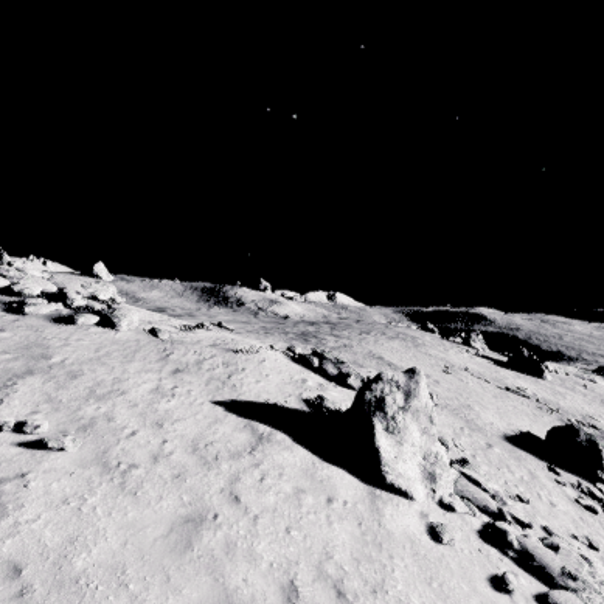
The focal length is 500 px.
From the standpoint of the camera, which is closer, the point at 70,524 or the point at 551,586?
the point at 70,524

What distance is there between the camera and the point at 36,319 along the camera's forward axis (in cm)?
1724

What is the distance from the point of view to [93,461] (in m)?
10.7

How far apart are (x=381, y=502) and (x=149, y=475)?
18.6 ft

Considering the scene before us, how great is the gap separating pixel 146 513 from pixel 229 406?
5417mm

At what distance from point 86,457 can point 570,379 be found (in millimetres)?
65524

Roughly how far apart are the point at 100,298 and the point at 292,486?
41.1 feet

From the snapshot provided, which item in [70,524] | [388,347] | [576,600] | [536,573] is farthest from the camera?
[388,347]

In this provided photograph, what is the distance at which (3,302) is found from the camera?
1759cm

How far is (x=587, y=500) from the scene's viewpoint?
1914 centimetres

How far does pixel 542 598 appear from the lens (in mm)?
11369

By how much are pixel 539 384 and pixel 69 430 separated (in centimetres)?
4722

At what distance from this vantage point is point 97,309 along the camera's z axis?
20.2 metres

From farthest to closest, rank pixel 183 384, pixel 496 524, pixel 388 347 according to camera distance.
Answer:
1. pixel 388 347
2. pixel 183 384
3. pixel 496 524

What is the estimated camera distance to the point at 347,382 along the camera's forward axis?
20.8m

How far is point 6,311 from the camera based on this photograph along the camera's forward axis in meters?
16.9

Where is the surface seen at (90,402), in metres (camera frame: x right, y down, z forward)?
(-5.22, 2.49, 12.95)

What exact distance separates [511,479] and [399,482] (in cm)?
742

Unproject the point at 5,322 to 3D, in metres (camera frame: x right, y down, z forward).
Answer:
(-9.18, 0.59, 16.11)

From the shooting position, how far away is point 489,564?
1192 centimetres

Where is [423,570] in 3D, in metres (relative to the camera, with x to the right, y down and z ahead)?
(2.56, 5.56, 10.66)

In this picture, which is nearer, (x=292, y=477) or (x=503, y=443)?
(x=292, y=477)

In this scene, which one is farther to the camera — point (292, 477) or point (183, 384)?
point (183, 384)
